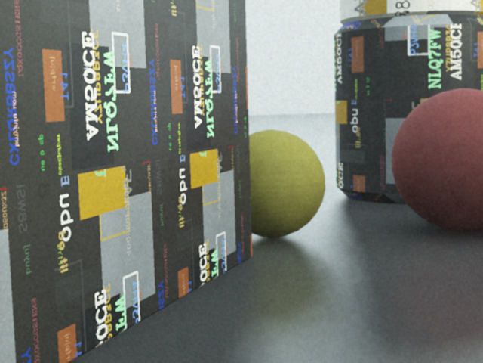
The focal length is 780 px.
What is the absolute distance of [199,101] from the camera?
22.8 centimetres

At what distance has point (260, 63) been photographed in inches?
102.17

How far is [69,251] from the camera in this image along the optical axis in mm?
165

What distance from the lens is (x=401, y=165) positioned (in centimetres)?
30.3

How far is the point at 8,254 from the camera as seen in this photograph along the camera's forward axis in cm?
14.6

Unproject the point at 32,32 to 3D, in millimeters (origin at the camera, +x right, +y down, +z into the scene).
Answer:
(-41, -29, 153)

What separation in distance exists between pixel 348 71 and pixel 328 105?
88.18 inches

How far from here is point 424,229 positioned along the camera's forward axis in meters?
0.319

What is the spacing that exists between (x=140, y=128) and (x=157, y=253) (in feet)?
0.111

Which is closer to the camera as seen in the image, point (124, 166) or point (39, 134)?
point (39, 134)

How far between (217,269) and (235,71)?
65mm

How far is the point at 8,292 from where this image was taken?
0.147 m

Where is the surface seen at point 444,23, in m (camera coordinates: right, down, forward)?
(0.099, -0.076, 0.377)

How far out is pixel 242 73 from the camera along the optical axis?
0.261m

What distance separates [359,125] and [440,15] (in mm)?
66

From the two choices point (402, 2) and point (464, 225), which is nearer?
point (464, 225)

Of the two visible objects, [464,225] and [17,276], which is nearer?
[17,276]
